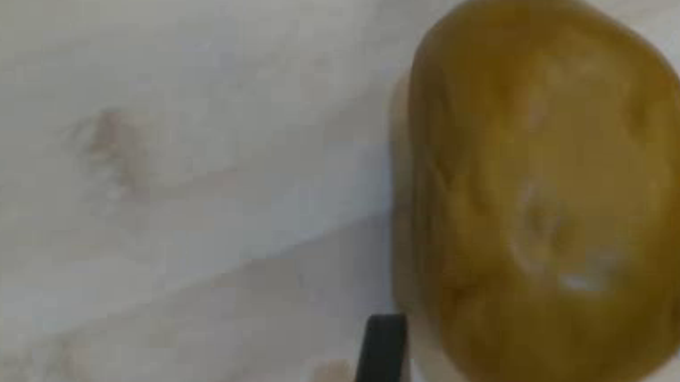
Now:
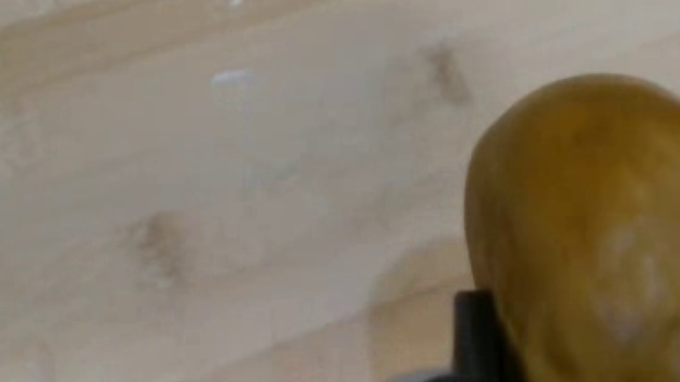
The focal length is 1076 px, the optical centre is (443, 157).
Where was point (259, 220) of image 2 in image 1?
[227, 118]
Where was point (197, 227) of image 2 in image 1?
[154, 126]
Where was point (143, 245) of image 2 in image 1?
[91, 147]
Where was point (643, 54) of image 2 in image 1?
out of view
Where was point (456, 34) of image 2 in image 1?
out of view
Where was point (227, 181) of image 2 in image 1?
[189, 73]
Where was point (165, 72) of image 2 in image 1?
out of view
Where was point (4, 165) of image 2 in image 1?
out of view
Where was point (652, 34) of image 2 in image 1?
out of view
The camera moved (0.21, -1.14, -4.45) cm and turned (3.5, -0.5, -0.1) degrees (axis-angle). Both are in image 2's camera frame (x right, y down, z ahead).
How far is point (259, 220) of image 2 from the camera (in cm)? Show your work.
Match in image 1: (227, 118)
Lens distortion: small
Corrected for the turn = (227, 118) rotated by (-3.5, 0.5, 0.1) degrees = (237, 183)
Parallax in y = 183 − 220 = -37 px
Pixels from centre = 183 − 157 = 26 px
Depth = (focal length × move down − pixels from centre × move ahead) / parallax = (1076 × (-1.14) − 26 × (-4.45)) / (-37) = (-1226.64 − (-115.7)) / (-37) = -1110.94 / (-37) = 30.0 cm
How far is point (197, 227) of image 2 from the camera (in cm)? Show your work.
Match in image 1: (154, 126)
Lens distortion: small
Corrected for the turn = (154, 126) rotated by (-3.5, 0.5, 0.1) degrees = (164, 191)
Parallax in y = 191 − 227 = -36 px
Pixels from centre = 191 − 157 = 34 px
Depth = (focal length × move down − pixels from centre × move ahead) / parallax = (1076 × (-1.14) − 34 × (-4.45)) / (-36) = (-1226.64 − (-151.3)) / (-36) = -1075.34 / (-36) = 29.9 cm
